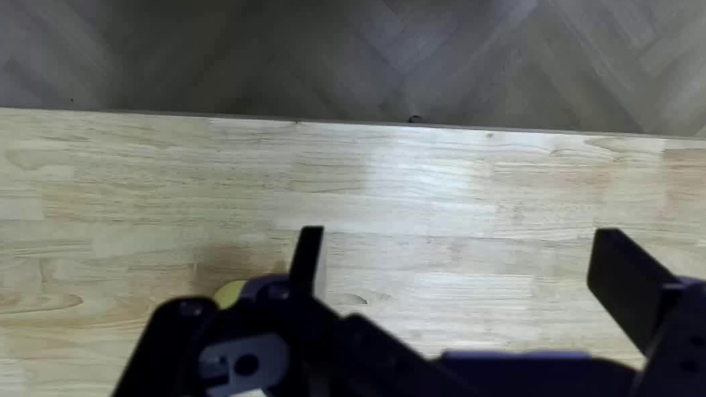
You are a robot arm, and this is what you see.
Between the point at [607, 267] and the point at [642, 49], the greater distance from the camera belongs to the point at [642, 49].
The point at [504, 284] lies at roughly 65.4 cm from the camera.
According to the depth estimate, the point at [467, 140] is 59.3 cm from the camera.
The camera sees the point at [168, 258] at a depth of 64.2 cm.
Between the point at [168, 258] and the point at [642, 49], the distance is 137.9 cm.
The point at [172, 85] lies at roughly 140.3 cm from the camera.
